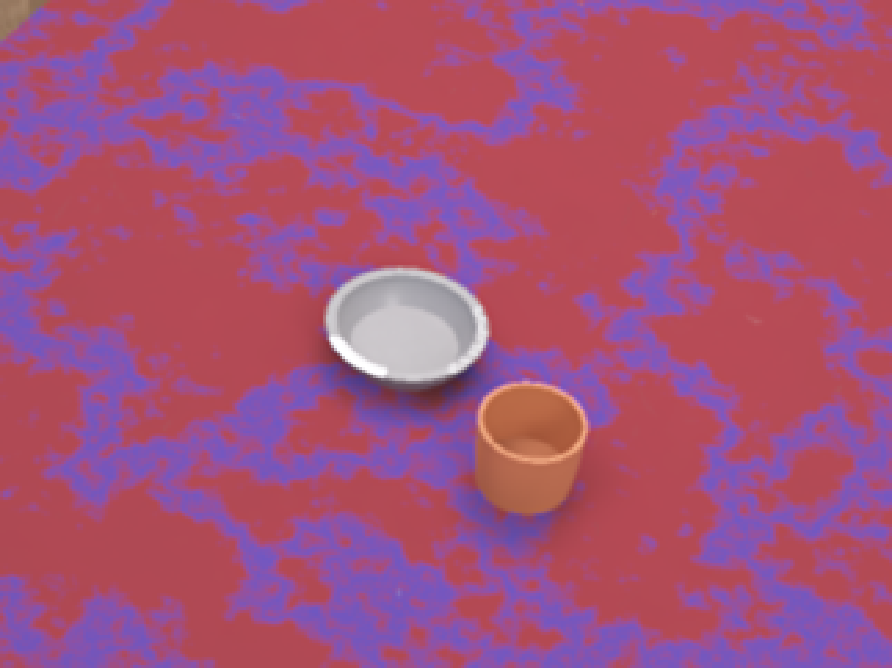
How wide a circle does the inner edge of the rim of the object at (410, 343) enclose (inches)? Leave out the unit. 2.3
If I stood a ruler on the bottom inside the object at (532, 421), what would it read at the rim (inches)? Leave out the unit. 1.1
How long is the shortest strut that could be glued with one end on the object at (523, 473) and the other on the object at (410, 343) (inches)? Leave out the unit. 1.1
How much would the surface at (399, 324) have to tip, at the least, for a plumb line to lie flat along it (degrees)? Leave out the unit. 90
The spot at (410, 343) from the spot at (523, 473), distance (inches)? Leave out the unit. 3.9
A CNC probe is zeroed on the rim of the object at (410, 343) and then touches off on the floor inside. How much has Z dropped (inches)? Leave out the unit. 0.5
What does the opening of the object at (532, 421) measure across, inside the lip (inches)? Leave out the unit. 1.5
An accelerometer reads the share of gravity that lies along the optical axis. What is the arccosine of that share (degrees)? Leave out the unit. 46
